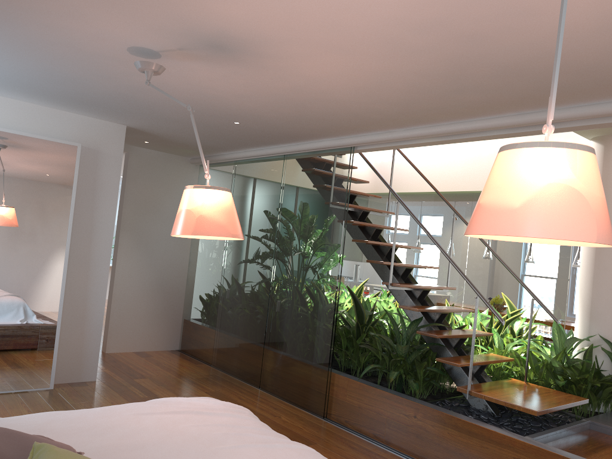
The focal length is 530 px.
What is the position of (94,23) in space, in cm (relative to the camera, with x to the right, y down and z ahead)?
(-100, -98, 252)

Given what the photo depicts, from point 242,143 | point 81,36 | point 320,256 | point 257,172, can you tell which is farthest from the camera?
point 257,172

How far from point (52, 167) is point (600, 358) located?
186 inches

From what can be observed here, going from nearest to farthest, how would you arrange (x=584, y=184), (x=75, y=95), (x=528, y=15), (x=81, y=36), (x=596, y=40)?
(x=584, y=184) < (x=528, y=15) < (x=596, y=40) < (x=81, y=36) < (x=75, y=95)

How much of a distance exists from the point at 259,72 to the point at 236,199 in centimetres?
289

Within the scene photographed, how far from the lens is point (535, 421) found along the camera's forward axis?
366cm

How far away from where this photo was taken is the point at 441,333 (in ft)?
13.4

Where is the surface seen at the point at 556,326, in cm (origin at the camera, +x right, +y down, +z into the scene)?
(204, 79, 432)

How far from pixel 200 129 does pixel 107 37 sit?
2.03 m

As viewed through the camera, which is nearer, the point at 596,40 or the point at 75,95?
the point at 596,40

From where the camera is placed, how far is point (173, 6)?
7.36 feet

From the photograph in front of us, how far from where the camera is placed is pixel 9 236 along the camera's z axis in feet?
13.8

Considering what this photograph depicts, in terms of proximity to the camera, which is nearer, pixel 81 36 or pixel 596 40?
pixel 596 40

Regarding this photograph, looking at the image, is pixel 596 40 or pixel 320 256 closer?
pixel 596 40

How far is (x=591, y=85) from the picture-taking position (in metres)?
2.65

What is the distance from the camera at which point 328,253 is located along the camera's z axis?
4546mm

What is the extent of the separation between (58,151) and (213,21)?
268 cm

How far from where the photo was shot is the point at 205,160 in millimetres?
6172

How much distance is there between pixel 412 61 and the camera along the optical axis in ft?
8.44

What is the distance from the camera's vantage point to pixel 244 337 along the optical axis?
5.37 metres

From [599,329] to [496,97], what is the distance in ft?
7.82

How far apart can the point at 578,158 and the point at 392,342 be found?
298cm

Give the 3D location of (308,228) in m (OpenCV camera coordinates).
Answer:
(0.02, -0.01, 4.78)
